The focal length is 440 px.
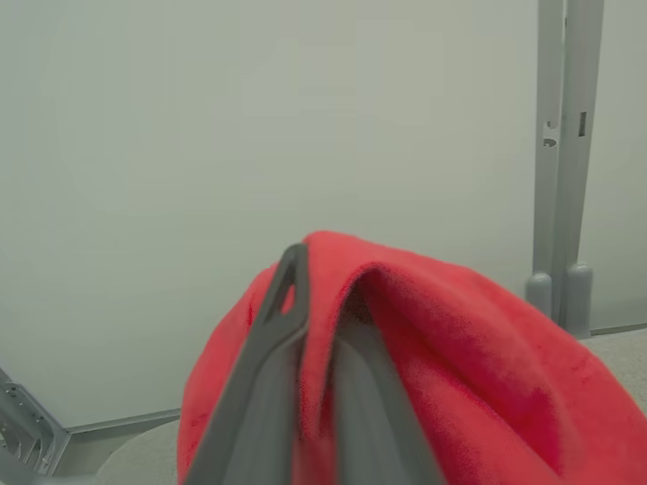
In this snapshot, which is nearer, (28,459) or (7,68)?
(7,68)

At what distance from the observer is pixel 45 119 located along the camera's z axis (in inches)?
21.49

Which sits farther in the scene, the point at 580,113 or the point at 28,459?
the point at 28,459

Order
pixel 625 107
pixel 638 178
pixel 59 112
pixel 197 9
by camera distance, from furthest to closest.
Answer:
1. pixel 638 178
2. pixel 625 107
3. pixel 59 112
4. pixel 197 9

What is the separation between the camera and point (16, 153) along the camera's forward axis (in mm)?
566

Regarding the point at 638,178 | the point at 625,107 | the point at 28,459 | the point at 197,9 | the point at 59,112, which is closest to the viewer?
the point at 197,9

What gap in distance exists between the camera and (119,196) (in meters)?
0.610

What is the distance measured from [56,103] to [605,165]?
75.0cm

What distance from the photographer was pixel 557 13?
0.525 m

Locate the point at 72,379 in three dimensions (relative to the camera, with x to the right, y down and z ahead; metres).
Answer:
(-0.474, 0.259, 0.802)

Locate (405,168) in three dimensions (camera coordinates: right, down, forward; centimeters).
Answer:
(11.2, -10.3, 61.6)

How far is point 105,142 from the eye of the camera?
0.568 metres

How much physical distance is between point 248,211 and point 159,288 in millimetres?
206

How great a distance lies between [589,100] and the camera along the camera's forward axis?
585 mm

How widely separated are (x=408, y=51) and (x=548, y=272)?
0.429 m

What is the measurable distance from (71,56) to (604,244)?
808mm

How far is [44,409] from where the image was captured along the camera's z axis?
2.783ft

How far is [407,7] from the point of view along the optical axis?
1.670 feet

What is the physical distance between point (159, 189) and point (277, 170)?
0.556 feet

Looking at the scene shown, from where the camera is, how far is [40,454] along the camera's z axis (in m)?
0.840

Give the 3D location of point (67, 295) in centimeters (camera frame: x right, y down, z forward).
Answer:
(-42.0, 8.8, 69.7)

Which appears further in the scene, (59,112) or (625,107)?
(625,107)

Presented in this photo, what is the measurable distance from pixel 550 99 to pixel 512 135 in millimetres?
62
